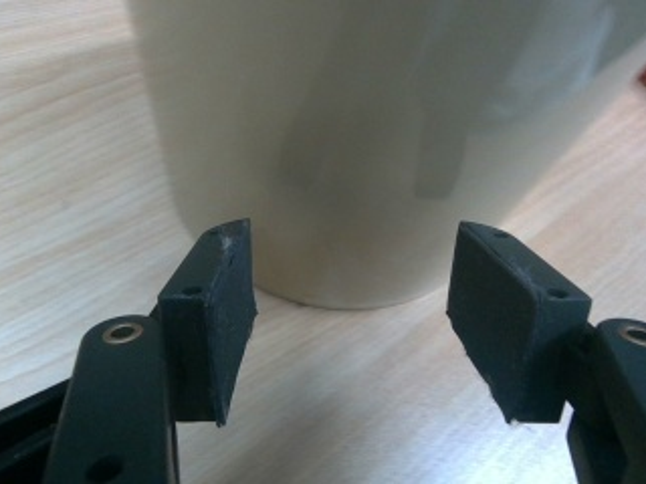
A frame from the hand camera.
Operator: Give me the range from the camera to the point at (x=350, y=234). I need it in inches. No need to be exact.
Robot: 5 in
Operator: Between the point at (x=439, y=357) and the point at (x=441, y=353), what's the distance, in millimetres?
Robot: 2 mm
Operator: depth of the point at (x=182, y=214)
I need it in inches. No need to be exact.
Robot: 6 in
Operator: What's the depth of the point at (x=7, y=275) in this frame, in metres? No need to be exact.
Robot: 0.14 m
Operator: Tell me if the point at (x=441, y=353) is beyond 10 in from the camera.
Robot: no
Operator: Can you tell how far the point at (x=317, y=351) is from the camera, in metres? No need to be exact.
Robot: 0.14 m
